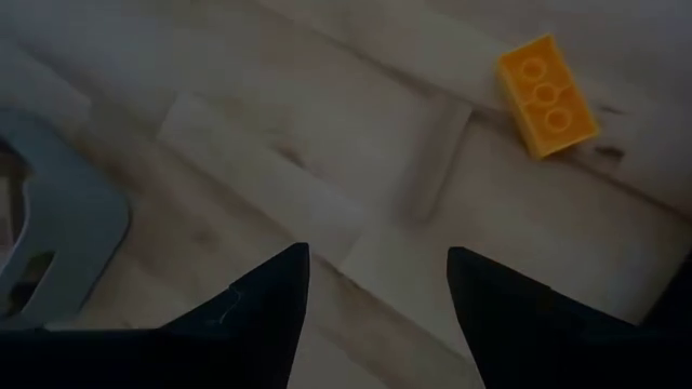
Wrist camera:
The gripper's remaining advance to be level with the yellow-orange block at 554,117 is 103 mm.
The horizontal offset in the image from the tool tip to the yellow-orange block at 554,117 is 104 mm to the right.
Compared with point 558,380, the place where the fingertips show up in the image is higher.
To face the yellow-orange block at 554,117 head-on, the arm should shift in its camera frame up.
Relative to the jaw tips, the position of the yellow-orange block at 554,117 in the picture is higher.
